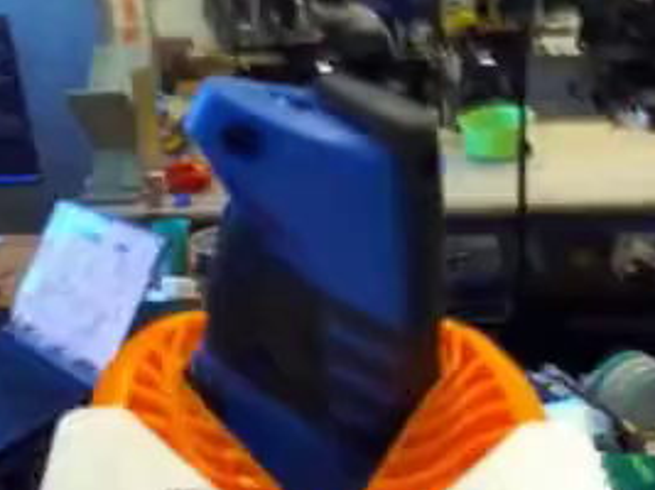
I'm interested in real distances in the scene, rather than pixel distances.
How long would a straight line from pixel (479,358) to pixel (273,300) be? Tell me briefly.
Straight line: 0.04 metres.
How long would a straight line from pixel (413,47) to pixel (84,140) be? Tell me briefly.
Straight line: 2.61 metres.
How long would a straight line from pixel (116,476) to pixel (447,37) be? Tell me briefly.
Straight line: 4.90 metres.
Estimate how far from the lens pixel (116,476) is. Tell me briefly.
Looks like 0.12 metres.
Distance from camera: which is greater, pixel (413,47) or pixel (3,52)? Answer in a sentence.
It would be pixel (413,47).
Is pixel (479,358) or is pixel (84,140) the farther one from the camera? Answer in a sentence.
Pixel (84,140), it's more distant.
